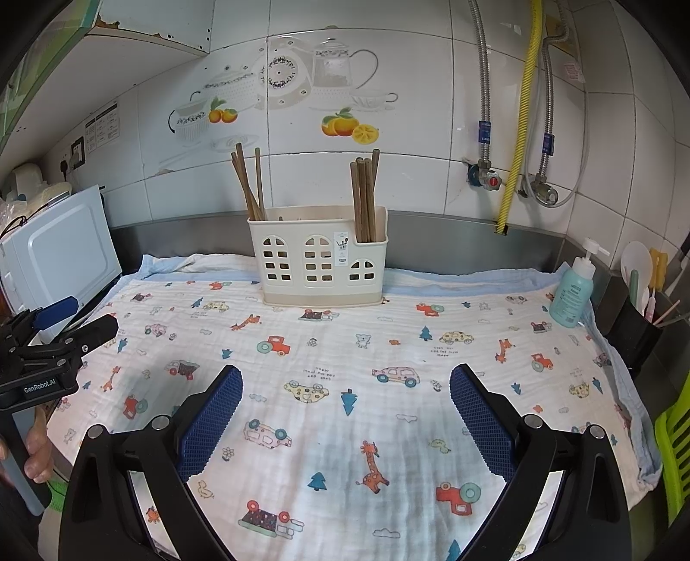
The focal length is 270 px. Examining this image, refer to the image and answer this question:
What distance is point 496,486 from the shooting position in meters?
0.169

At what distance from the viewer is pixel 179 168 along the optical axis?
44.1 centimetres

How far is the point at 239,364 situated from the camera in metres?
0.311

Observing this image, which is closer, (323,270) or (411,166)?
(323,270)

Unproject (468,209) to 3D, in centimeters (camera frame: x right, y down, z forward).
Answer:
(24.1, -16.2, 45.8)

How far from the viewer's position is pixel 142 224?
1.624 ft

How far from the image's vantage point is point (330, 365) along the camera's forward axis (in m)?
0.312

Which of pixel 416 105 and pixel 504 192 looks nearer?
pixel 416 105

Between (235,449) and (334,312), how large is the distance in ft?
0.791

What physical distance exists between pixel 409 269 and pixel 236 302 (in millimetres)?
326

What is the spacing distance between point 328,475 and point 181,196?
22.88 inches

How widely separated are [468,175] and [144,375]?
0.620m

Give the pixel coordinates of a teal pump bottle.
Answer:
(573, 288)

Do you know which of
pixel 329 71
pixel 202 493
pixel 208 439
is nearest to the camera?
pixel 208 439

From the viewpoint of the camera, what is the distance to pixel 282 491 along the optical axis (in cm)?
18.3

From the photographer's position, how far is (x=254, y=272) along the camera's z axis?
49.2 centimetres

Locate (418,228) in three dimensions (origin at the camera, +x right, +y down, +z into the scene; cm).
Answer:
(13.7, -12.1, 46.7)

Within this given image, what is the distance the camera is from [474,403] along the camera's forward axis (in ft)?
0.256
